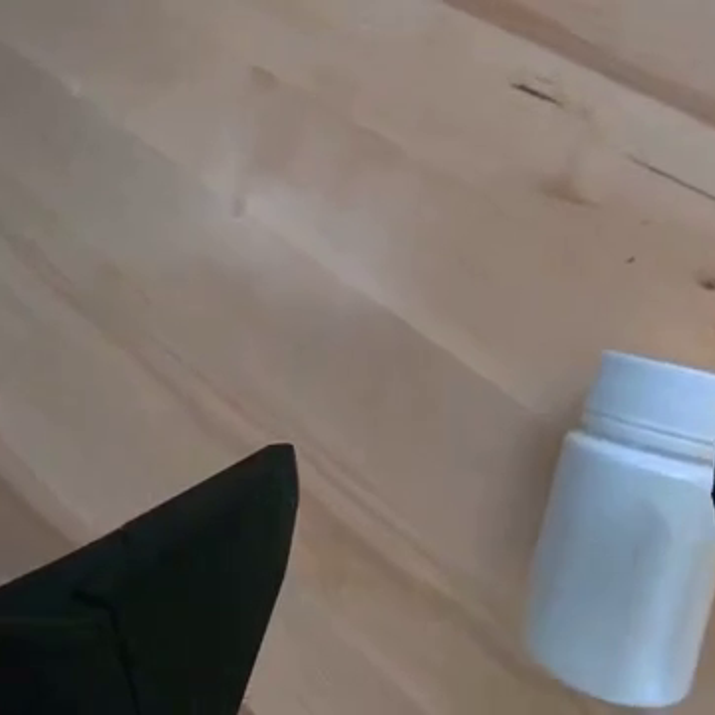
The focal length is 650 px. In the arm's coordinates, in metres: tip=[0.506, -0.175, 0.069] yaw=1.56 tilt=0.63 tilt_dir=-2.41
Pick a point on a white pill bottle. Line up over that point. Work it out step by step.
White pill bottle: pixel (638, 521)
Where the gripper would land: (575, 455)
Error right in the image ≈ 0.014 m
Error up in the image ≈ -0.012 m
Image right, in the arm's axes = (cos(yaw), sin(yaw)) = (cos(1.56), sin(1.56)) = (0.011, 1.000)
Image up, in the arm's axes = (-sin(yaw), cos(yaw)) = (-1.000, 0.011)
Move = error right * image right + error up * image up = 0.014 * (0.011, 1.000) + (-0.012) * (-1.000, 0.011) = (0.012, 0.014) m
Target = tip + move = (0.506, -0.175) + (0.012, 0.014) = (0.518, -0.161) m
Length of the move = sqrt(0.012^2 + 0.014^2) = 0.018 m
Already lined up (within 0.02 m)? 0.018 < 0.02, so yes
